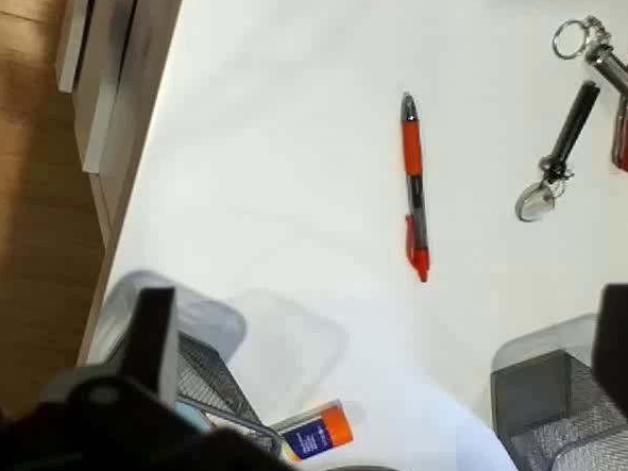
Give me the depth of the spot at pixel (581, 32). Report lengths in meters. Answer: 0.535 m.
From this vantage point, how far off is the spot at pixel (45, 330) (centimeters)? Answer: 133.9 cm.
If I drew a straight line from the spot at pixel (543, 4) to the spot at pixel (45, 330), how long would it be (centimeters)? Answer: 107.8 cm.
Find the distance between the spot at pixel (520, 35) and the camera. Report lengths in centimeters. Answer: 52.0 cm.
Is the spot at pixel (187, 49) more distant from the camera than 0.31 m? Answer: Yep.
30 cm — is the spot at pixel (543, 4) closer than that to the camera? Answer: Nope.
